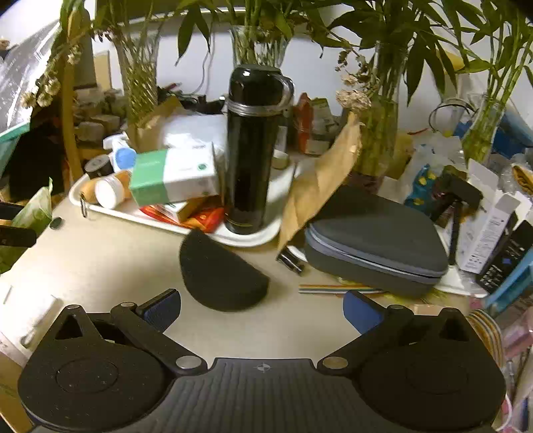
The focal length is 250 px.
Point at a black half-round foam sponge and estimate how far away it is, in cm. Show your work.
Pixel: (217, 277)
Endpoints: (201, 303), (234, 253)
Span in pixels = sqrt((234 - 201)^2 + (303 - 253)^2) = 60 px
Physical span ≈ 7.6 cm
Depth = focal length * physical span / span in pixels = 250 * 7.6 / 60 = 31.7 cm
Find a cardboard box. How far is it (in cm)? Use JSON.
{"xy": [184, 173], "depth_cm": 33.8}
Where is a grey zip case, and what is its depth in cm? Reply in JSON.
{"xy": [365, 238], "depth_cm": 29.1}
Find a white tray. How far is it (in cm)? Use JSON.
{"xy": [128, 211], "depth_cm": 38.8}
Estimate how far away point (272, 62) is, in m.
0.321
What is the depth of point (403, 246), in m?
0.286
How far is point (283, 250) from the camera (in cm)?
35.4
